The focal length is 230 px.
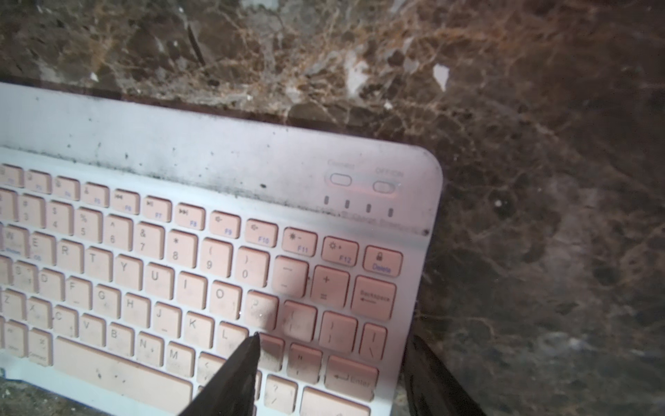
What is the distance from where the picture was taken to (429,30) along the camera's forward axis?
8.2cm

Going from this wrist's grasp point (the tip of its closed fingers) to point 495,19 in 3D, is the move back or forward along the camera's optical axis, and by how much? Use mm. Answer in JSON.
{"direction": "back", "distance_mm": 17}

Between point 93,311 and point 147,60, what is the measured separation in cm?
11.2

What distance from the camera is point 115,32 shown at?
0.103 meters

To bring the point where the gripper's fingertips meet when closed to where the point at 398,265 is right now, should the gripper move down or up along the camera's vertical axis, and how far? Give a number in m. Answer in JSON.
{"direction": "up", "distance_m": 0.032}

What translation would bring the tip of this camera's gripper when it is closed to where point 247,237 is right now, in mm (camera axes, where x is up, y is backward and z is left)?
(41, -2, 35)

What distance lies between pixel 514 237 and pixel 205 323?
128mm

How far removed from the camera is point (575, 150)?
79 mm

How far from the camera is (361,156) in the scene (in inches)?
3.50

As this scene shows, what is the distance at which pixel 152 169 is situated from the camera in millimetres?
103

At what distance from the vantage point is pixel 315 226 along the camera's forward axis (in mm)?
93

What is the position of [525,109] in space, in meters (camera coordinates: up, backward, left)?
(0.033, -0.080, -0.067)

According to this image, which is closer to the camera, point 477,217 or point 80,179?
point 477,217

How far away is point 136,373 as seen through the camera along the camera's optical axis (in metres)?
0.110

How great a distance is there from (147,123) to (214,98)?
34mm

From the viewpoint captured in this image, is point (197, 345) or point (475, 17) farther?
point (197, 345)

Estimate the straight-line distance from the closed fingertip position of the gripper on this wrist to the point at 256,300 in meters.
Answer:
0.036

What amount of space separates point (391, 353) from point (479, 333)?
3.5 centimetres

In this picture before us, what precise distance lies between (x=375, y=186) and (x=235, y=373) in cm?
7.4

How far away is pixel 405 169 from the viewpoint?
8.6 centimetres

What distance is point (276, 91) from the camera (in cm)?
9.4

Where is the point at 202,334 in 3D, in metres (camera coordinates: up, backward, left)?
(-0.049, -0.102, 0.056)

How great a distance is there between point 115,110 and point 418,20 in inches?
5.22

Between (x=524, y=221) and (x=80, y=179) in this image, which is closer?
(x=524, y=221)

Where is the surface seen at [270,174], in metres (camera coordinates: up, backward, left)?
(0.015, -0.095, 0.024)
